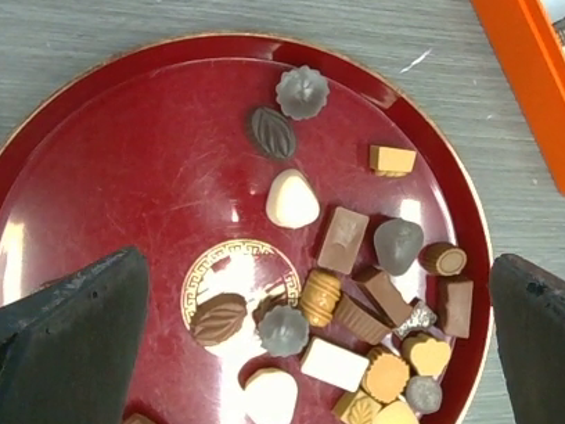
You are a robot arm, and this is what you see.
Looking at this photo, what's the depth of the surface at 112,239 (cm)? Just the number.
34.3
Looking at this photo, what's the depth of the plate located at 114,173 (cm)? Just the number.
34.1
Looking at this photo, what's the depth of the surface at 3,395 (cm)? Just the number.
8.8
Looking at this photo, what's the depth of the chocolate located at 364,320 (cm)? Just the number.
34.7
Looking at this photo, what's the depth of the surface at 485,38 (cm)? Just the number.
37.4
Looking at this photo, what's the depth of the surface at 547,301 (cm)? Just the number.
10.6
